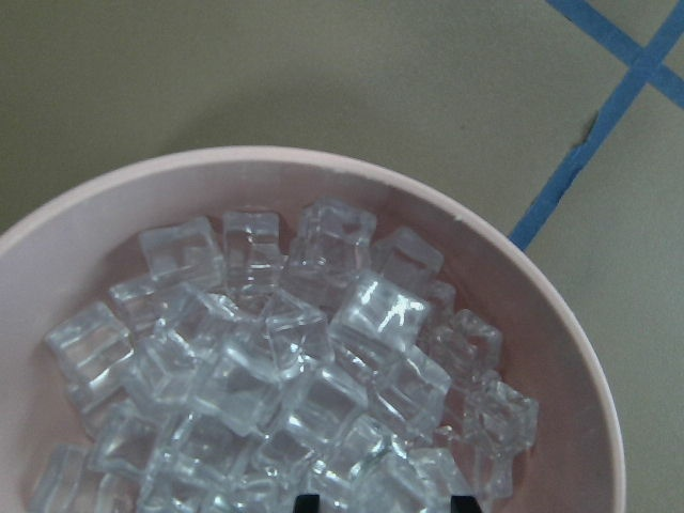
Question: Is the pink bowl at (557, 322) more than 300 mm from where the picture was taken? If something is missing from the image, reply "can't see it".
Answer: no

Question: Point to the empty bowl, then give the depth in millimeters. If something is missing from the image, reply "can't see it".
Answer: can't see it

